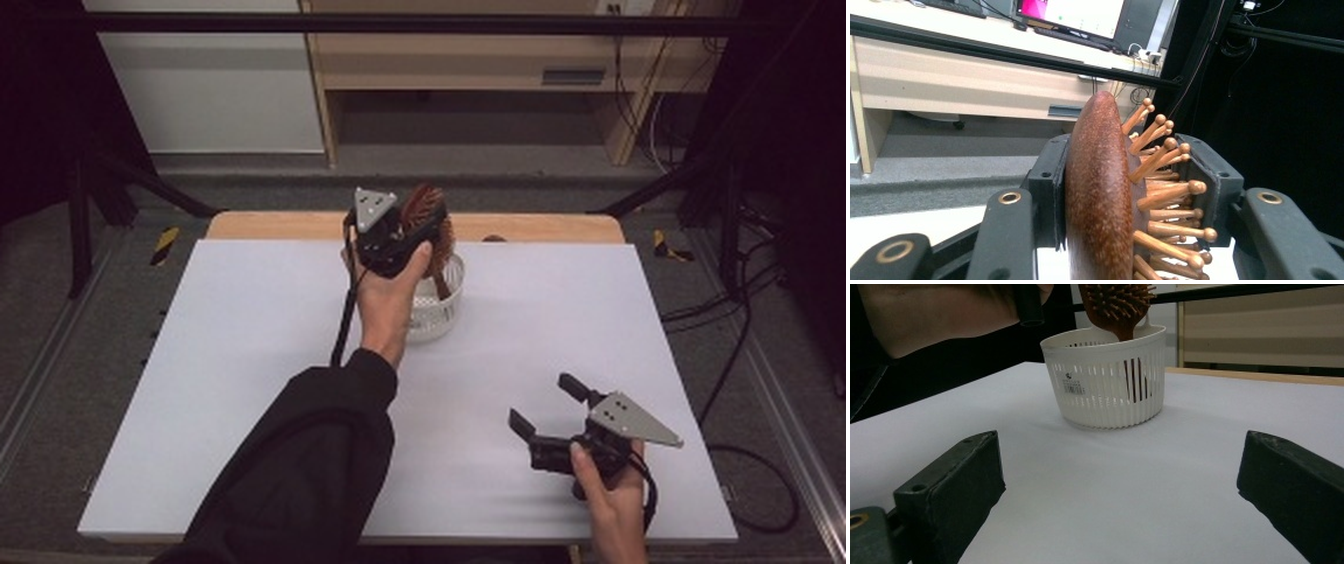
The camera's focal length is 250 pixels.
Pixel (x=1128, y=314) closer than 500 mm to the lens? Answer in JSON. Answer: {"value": true}
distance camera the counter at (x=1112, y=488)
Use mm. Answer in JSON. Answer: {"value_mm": 217}
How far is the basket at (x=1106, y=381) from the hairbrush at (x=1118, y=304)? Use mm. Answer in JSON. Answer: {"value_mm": 87}
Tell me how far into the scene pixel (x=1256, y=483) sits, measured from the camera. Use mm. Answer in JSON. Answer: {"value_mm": 80}
